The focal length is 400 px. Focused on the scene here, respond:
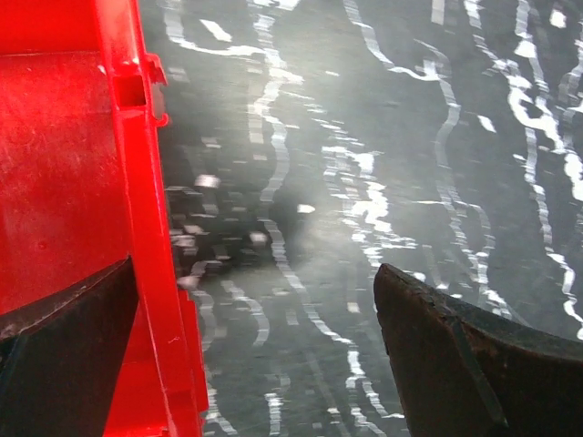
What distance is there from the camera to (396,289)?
0.420ft

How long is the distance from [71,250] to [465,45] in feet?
0.674

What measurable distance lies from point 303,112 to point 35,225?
0.128 m

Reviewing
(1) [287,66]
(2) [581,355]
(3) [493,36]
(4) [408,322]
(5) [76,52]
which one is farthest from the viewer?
(3) [493,36]

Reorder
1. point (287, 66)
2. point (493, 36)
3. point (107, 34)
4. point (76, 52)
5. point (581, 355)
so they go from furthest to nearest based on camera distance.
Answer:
point (493, 36) → point (287, 66) → point (76, 52) → point (107, 34) → point (581, 355)

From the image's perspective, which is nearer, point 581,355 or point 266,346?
point 581,355

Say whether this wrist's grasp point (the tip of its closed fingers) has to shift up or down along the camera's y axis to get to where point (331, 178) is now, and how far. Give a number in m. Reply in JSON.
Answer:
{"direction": "up", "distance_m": 0.038}

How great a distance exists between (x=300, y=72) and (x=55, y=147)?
11.0 centimetres

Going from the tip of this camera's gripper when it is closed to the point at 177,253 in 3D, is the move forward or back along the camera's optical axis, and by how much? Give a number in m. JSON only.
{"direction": "forward", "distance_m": 0.032}

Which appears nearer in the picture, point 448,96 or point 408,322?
point 408,322

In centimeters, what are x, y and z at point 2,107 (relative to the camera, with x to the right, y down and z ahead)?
(-11.5, -4.4, 14.7)

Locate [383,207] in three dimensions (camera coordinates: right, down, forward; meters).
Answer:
(0.046, -0.006, 0.202)

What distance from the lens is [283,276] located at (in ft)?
0.645

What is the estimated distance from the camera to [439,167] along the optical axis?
0.670 feet

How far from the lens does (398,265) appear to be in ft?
0.693

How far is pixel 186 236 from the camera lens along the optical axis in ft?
0.590

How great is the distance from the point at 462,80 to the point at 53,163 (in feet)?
0.628

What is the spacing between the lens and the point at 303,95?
0.179 m

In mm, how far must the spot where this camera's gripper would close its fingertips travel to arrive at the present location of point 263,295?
51

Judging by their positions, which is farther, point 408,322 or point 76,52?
point 76,52

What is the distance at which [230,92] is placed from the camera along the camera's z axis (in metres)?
0.171

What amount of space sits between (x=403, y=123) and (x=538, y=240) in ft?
0.357

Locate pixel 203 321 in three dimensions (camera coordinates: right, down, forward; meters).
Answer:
(-0.044, 0.051, 0.191)

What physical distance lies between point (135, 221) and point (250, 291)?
10.0cm

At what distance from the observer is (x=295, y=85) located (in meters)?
0.177

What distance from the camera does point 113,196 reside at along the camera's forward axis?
0.542 ft

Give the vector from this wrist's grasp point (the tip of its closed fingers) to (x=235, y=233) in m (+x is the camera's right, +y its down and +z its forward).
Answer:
(-0.013, -0.012, 0.037)
